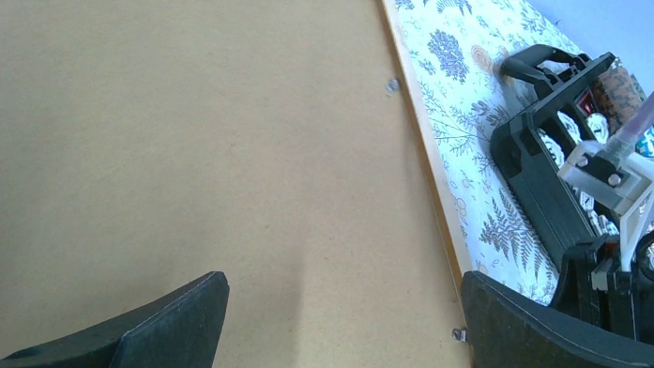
How far from the camera would you say the floral cloth at (464,32) is?
It's 45 cm away.

What's the lateral misalignment of the floral cloth at (464,32) relative to the jaws?
Roughly 13 cm right.

